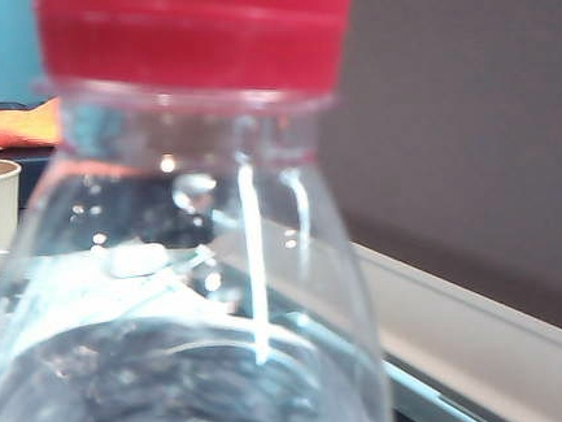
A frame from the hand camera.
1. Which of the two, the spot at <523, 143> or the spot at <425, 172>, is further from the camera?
spot at <425, 172>
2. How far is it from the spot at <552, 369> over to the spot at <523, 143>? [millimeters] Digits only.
142
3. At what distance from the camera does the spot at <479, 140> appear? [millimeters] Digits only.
419
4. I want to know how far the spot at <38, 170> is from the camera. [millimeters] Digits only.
527
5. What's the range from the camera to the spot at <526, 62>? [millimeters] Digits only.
386
